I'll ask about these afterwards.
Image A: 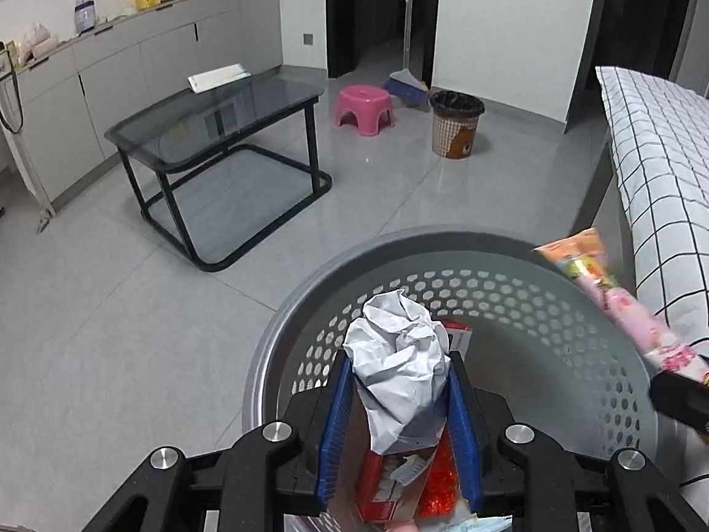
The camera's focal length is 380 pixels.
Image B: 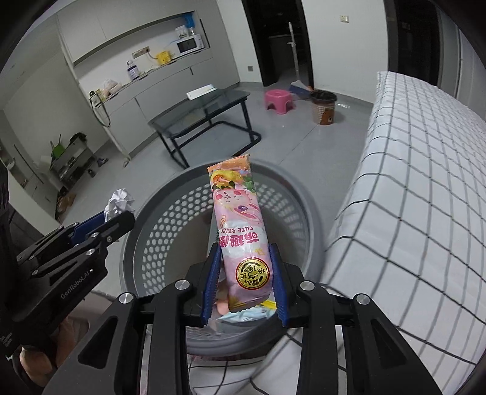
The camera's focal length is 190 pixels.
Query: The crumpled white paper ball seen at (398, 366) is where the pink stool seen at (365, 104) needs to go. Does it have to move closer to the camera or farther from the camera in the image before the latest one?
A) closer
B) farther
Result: A
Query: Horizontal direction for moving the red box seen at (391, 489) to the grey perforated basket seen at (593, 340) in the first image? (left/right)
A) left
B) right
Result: B
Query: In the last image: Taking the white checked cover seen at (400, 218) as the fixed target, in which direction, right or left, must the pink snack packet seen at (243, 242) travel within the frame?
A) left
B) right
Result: B
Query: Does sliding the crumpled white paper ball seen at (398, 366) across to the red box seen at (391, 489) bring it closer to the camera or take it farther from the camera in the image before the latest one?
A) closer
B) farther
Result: B
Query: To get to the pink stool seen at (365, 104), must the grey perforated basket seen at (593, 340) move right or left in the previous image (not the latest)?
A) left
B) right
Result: A
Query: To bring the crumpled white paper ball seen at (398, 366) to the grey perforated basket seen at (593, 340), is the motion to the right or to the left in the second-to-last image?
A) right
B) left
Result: A
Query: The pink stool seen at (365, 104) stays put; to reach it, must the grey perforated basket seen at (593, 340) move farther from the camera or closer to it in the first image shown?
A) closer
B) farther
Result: B
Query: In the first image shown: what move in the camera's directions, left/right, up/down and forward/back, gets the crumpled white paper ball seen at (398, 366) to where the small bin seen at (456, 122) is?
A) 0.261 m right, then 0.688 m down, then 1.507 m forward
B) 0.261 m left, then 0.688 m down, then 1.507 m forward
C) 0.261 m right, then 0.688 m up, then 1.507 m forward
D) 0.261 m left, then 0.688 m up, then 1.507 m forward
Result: C
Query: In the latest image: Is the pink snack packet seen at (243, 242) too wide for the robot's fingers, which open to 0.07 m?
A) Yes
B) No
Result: B
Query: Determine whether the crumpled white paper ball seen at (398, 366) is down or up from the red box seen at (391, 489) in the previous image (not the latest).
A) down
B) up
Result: B
